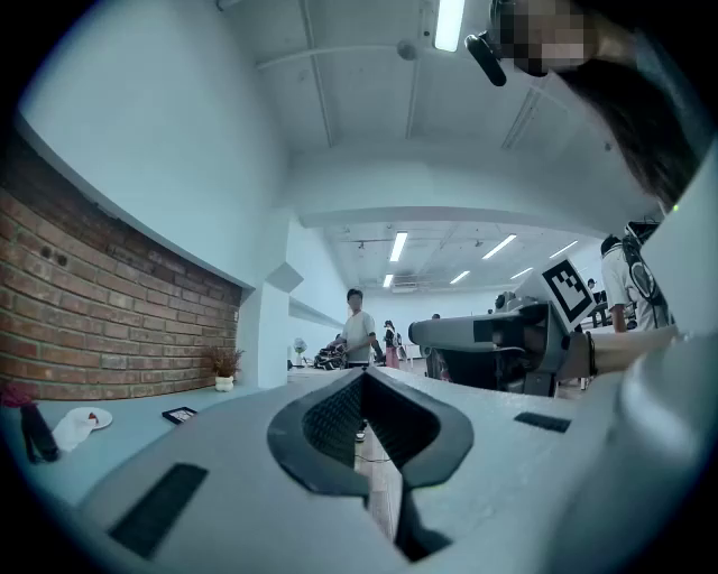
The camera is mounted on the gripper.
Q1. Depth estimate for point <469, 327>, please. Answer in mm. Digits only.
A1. 125

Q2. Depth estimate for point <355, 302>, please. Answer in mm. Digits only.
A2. 2228

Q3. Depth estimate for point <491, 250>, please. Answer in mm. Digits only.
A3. 3473

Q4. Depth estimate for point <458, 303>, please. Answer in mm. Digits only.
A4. 4771

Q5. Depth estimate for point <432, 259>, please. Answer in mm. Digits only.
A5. 4065

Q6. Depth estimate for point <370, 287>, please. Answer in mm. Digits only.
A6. 5121

